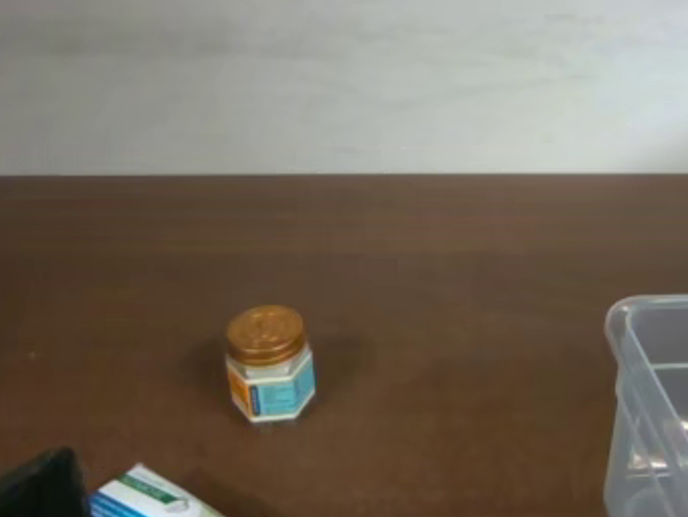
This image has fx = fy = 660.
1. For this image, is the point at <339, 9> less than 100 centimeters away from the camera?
yes
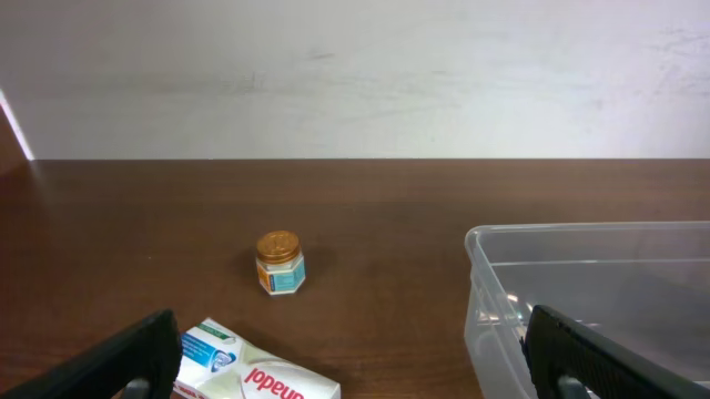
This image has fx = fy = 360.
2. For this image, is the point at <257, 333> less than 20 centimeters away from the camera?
no
